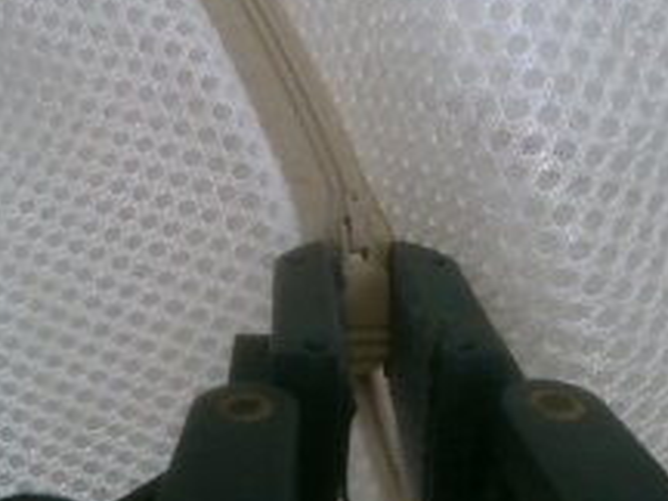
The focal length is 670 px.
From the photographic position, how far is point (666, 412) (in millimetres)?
132

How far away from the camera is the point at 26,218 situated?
3.95 inches

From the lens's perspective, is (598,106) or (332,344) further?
(598,106)

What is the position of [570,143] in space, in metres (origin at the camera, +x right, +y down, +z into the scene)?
(0.039, -0.017, 0.112)

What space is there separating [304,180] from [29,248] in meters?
0.043

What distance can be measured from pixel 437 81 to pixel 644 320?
0.193ft

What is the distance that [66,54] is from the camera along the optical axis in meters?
0.097

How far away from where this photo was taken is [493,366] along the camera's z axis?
0.247 ft

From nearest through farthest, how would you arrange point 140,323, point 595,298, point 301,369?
point 301,369 → point 140,323 → point 595,298

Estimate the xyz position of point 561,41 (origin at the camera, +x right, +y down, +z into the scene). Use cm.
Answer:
(3.7, -3.4, 11.1)

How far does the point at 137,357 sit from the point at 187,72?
0.141 ft

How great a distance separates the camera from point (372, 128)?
10.3 centimetres

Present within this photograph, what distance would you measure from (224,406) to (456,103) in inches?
2.72

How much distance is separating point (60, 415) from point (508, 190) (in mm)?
81

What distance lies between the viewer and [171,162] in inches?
3.85

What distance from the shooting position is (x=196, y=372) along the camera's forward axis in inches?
3.95

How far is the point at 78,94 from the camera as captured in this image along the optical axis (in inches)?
3.85

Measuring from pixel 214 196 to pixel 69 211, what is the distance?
2.2cm

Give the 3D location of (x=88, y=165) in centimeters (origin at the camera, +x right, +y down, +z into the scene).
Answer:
(-3.7, -1.3, 9.8)

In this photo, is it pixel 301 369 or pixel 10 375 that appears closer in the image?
pixel 301 369

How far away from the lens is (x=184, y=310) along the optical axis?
0.099m

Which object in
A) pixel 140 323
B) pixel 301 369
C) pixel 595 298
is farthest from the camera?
pixel 595 298

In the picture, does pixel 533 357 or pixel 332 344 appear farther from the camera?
pixel 533 357
